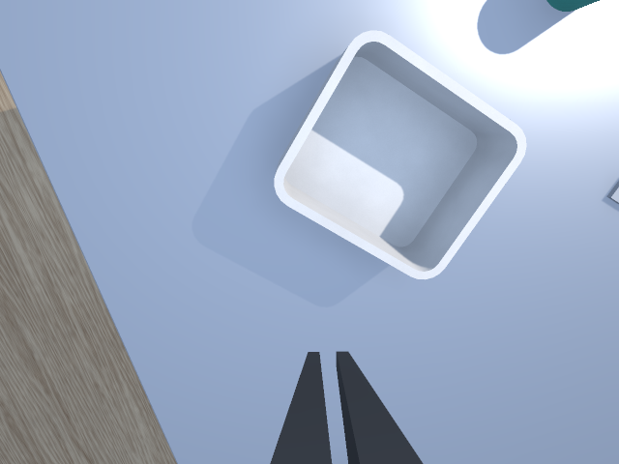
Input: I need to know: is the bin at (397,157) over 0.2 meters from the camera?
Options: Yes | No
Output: Yes
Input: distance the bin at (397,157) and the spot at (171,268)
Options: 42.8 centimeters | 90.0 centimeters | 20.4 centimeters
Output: 20.4 centimeters
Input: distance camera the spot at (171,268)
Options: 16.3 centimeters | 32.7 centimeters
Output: 32.7 centimeters
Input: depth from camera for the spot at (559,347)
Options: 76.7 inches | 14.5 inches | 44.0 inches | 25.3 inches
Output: 14.5 inches
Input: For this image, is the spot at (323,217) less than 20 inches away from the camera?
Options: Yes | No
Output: Yes
